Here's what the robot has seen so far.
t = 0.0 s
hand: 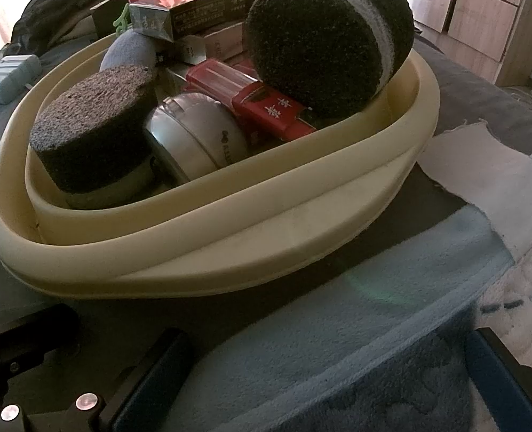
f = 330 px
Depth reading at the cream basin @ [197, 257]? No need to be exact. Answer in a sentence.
That's 83 millimeters.
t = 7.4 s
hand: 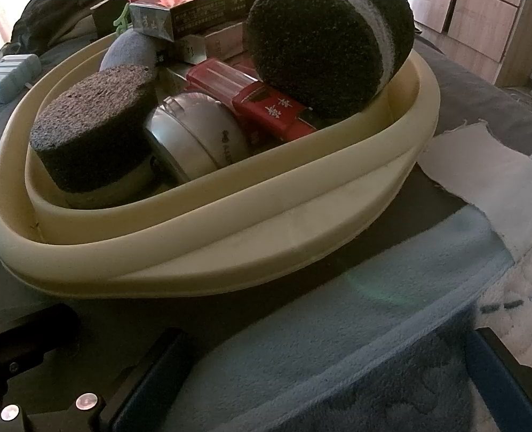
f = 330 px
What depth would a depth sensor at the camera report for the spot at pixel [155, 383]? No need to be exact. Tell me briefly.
Looks like 81 millimeters.
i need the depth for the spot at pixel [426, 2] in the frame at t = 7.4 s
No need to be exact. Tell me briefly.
Estimated at 1554 millimeters.
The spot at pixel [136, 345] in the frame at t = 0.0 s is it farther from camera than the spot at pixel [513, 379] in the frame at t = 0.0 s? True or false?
True.
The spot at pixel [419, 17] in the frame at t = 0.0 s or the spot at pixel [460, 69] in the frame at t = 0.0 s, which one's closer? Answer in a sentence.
It's the spot at pixel [460, 69] in the frame at t = 0.0 s.
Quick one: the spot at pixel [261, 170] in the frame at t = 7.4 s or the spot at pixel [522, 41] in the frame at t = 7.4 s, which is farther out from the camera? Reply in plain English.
Looks like the spot at pixel [522, 41] in the frame at t = 7.4 s.
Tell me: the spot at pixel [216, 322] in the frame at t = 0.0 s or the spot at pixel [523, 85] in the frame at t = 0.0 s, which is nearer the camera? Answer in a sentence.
The spot at pixel [216, 322] in the frame at t = 0.0 s is the nearer one.
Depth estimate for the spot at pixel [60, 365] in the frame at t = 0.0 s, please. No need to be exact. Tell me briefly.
101 millimeters or so.
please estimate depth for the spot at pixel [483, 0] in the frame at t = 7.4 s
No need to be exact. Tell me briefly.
Somewhere near 1194 millimeters.
